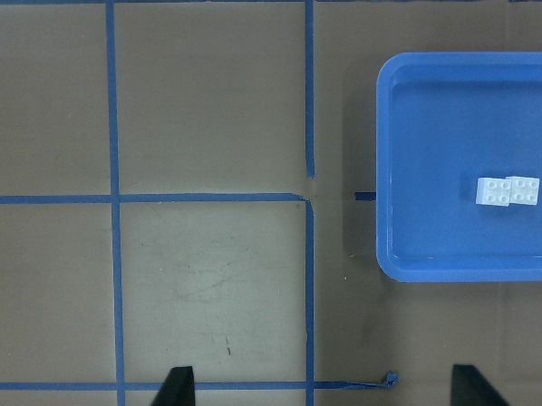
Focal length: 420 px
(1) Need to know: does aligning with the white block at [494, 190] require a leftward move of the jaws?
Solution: no
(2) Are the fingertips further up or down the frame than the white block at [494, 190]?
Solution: down
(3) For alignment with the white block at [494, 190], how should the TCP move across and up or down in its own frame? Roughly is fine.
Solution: 0.22m right, 0.05m up
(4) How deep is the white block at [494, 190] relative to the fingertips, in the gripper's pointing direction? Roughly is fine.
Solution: 0.35m
